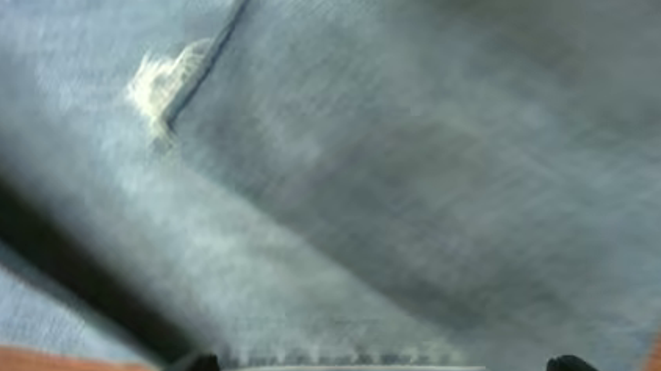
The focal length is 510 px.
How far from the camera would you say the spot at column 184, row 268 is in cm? Estimated at 19.9 cm.
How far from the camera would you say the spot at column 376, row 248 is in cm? Estimated at 18.2 cm.
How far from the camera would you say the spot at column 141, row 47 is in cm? Estimated at 17.4 cm.
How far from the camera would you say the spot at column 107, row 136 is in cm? Estimated at 18.7 cm.
